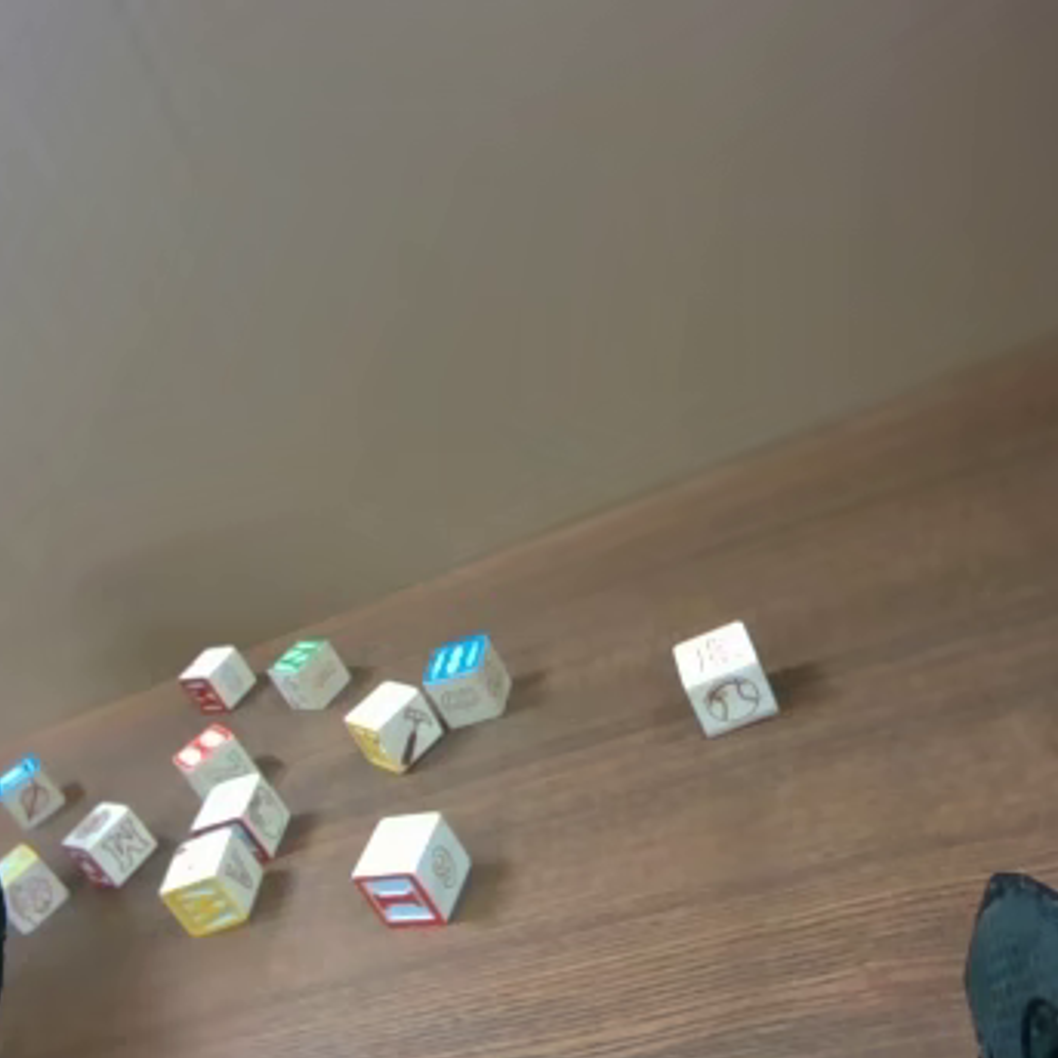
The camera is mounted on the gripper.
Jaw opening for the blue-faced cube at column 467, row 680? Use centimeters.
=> about 3.5cm
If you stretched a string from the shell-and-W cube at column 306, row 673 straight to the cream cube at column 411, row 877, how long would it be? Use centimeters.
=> about 22.3cm
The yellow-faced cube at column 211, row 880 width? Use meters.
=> about 0.041m
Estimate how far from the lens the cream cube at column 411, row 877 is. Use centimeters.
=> about 36.5cm
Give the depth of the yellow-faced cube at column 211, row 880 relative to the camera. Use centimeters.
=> about 42.3cm
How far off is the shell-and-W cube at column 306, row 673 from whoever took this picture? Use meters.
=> about 0.569m
